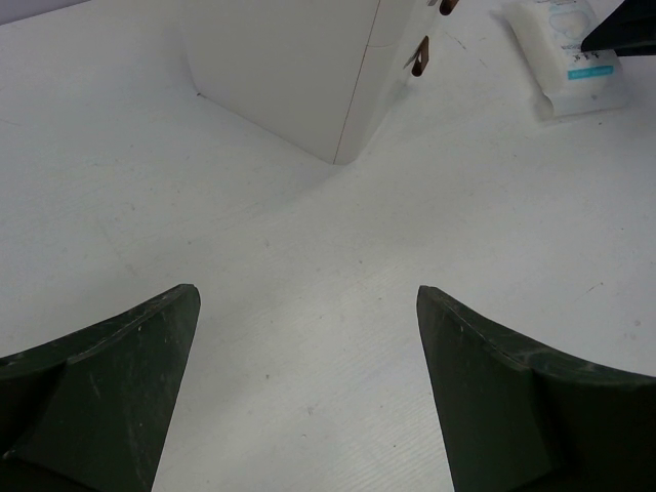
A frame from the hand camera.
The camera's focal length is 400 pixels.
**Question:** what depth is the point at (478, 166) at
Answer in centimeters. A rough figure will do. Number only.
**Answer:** 43

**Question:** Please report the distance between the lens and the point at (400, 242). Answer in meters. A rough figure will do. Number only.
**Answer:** 0.39

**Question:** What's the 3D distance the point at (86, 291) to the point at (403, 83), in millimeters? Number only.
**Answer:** 373

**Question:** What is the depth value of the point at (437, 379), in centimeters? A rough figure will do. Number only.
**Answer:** 13

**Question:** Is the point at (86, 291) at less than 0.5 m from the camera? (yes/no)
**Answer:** Yes

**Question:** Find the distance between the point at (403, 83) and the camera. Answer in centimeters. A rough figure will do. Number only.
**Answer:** 43

